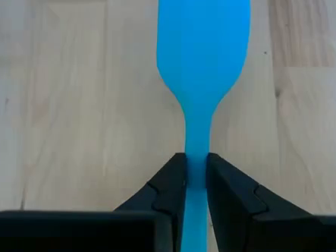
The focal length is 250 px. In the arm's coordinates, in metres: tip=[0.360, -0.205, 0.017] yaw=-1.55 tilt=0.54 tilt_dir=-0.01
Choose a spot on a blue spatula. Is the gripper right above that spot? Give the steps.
Blue spatula: at (203, 34)
Where the gripper would land: (190, 164)
Error right in the image ~ 0.004 m
Error up in the image ~ 0.055 m
Image right, in the arm's axes = (cos(yaw), sin(yaw)) = (cos(-1.55), sin(-1.55)) = (0.021, -1.000)
Image up, in the arm's axes = (-sin(yaw), cos(yaw)) = (1.000, 0.021)
Move = error right * image right + error up * image up = 0.004 * (0.021, -1.000) + 0.055 * (1.000, 0.021) = (0.055, -0.003) m
New position = tip + move = (0.360, -0.205) + (0.055, -0.003) = (0.415, -0.208) m
Distance to move = sqrt(0.055**2 + (-0.003)**2) = 0.055 m
Lined up (within 0.02 m)? 0.055 >= 0.02, so no
